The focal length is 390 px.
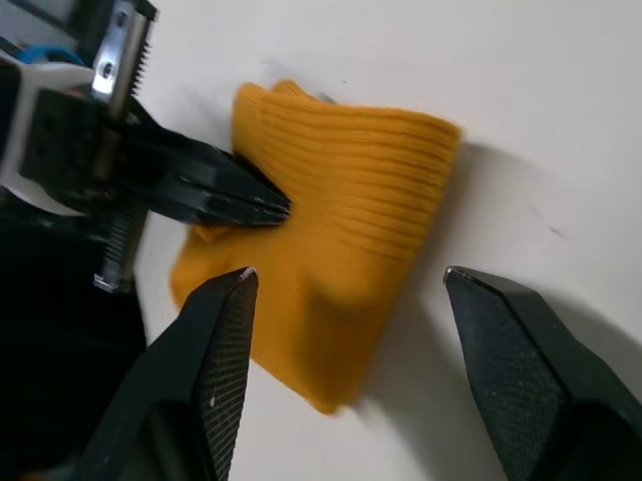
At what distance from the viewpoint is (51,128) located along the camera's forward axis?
0.515 ft

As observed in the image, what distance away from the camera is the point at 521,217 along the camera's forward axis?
9.6 cm

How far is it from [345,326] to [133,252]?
13.1cm

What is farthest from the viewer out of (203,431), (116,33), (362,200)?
(116,33)

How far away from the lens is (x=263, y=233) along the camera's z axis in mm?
149

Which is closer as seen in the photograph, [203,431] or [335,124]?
[203,431]

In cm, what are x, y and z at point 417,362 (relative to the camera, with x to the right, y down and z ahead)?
(2.6, 3.3, 10.6)

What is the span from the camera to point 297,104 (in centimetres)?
12.9

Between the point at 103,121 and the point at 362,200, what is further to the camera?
the point at 103,121

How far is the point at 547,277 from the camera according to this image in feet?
0.289

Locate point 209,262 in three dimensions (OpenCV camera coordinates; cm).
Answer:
(-4.7, 1.0, 16.5)

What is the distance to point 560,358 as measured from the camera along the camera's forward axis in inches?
2.45

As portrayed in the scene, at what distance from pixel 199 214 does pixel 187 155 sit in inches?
0.95

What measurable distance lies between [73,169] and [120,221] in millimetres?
35

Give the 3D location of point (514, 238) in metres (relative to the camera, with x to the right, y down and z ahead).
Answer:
(0.047, 0.000, 0.095)

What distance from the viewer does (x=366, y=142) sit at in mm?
107

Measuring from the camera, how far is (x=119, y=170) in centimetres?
16.5

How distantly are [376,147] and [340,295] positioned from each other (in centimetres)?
4.2

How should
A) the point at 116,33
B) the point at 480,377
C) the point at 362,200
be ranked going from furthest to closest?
the point at 116,33 → the point at 362,200 → the point at 480,377

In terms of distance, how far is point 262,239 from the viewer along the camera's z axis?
14.8 centimetres

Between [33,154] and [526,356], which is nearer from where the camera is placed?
[526,356]

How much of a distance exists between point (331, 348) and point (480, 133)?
0.074m

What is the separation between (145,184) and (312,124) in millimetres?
80
